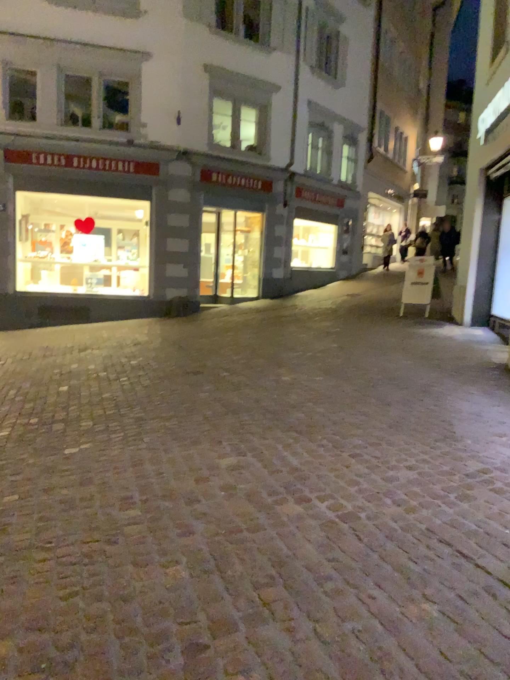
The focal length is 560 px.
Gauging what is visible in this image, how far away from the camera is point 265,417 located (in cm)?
439

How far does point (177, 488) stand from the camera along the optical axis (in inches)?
124

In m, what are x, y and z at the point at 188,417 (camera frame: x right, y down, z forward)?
(-0.52, 0.68, 4.50)

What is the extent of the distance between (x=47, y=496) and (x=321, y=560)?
1684 millimetres

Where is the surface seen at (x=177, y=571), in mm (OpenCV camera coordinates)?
(-313, 981, 2316)

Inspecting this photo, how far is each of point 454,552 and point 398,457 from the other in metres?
1.11

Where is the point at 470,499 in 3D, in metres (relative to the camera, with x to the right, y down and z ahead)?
(1.07, 0.83, 2.79)

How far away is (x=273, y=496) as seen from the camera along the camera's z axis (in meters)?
2.96

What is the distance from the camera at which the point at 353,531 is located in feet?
8.31

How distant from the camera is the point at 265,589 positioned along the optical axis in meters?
2.13

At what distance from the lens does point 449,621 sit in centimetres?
189

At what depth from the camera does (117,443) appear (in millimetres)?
3992

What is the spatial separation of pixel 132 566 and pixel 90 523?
527 millimetres

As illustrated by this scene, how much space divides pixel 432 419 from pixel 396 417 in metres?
0.27

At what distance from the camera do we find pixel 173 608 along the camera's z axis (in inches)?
81.5

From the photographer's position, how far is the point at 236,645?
185 centimetres

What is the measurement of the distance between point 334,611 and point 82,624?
0.90 m
